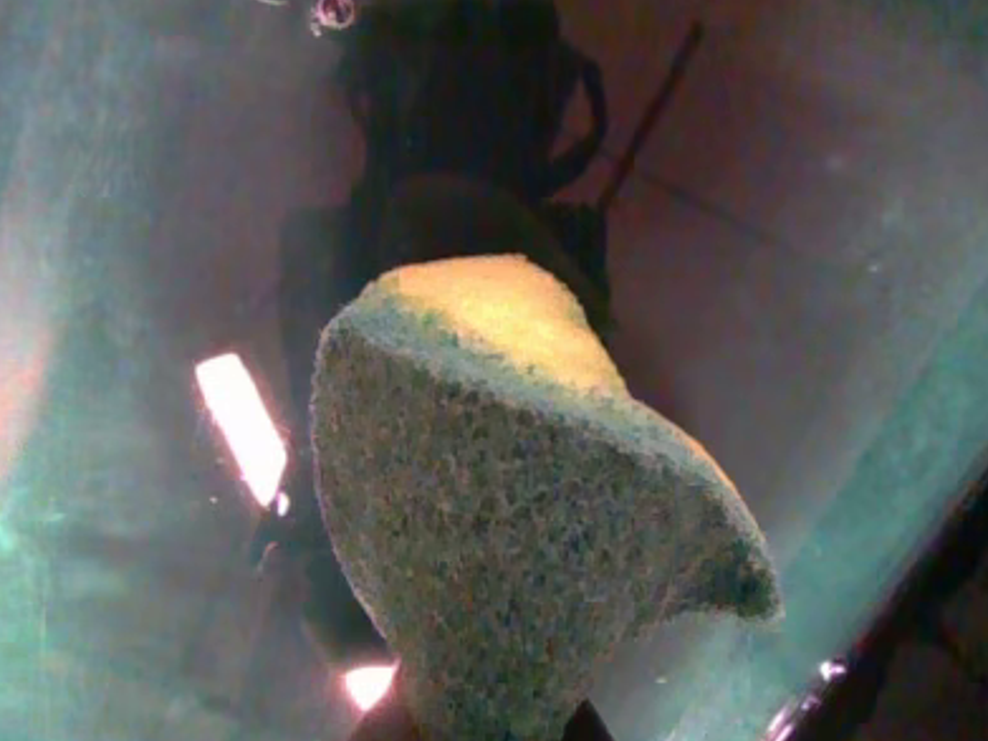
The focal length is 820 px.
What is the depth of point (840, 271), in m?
0.127
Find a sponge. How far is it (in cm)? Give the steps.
Position in the image: (542, 524)
Opposite edges: (319, 352), (591, 672)
Apparent span = √((591 - 319)² + (672 - 352)²) = 420 px
Real span ≈ 4.1 cm
Distance = focal length × real span / apparent span = 820 × 4.1 / 420 = 8.0 cm
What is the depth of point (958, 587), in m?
0.139
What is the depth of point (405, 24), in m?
0.111
